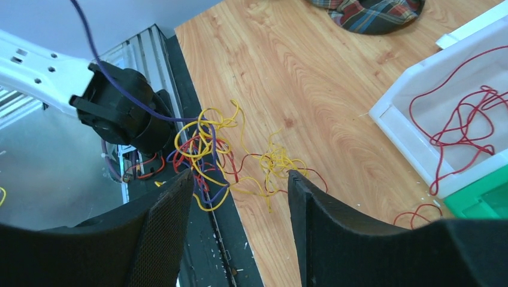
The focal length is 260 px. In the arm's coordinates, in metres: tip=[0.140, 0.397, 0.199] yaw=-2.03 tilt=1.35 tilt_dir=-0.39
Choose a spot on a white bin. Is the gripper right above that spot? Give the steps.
White bin: at (486, 71)
Going straight down, the gripper lands at: (291, 226)
Gap right in the picture: about 0.245 m
Gap up in the picture: about 0.163 m
Picture right, in the arm's axes = (cos(yaw), sin(yaw)) = (cos(-2.03), sin(-2.03)) = (-0.443, -0.896)
Picture up, in the arm's axes = (-sin(yaw), cos(yaw)) = (0.896, -0.443)
Move = gap right * picture right + gap up * picture up = 0.245 * (-0.443, -0.896) + 0.163 * (0.896, -0.443) = (0.038, -0.292) m
Goal = tip + move = (0.140, 0.397) + (0.038, -0.292) = (0.178, 0.105) m
Distance to move = sqrt(0.038^2 + (-0.292)^2) = 0.294 m
Lined up (within 0.02 m)? 0.294 >= 0.02, so no
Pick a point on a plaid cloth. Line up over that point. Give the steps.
Plaid cloth: at (372, 17)
Going straight down, the gripper lands at: (291, 226)
Gap right in the picture: about 0.146 m
Gap up in the picture: about 0.291 m
Picture right, in the arm's axes = (cos(yaw), sin(yaw)) = (cos(-2.03), sin(-2.03)) = (-0.443, -0.896)
Picture up, in the arm's axes = (-sin(yaw), cos(yaw)) = (0.896, -0.443)
Move = gap right * picture right + gap up * picture up = 0.146 * (-0.443, -0.896) + 0.291 * (0.896, -0.443) = (0.196, -0.260) m
Goal = tip + move = (0.140, 0.397) + (0.196, -0.260) = (0.336, 0.137) m
Distance to move = sqrt(0.196^2 + (-0.260)^2) = 0.326 m
Lined up already (within 0.02 m)? 0.326 >= 0.02, so no
